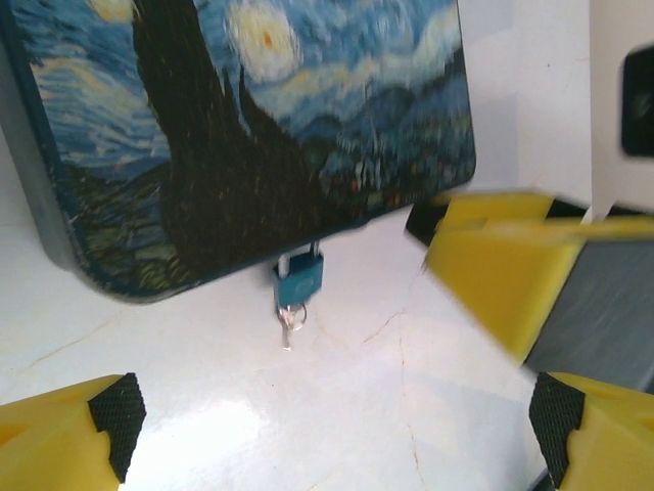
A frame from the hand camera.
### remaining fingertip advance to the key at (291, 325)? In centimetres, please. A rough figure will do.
11

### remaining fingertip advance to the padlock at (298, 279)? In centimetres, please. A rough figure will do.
9

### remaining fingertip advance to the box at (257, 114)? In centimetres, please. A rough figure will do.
5

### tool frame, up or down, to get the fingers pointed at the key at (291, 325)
down

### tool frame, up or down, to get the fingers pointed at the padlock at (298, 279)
down

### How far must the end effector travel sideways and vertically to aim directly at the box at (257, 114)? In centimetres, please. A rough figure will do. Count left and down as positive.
2, -6

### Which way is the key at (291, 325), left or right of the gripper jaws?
left

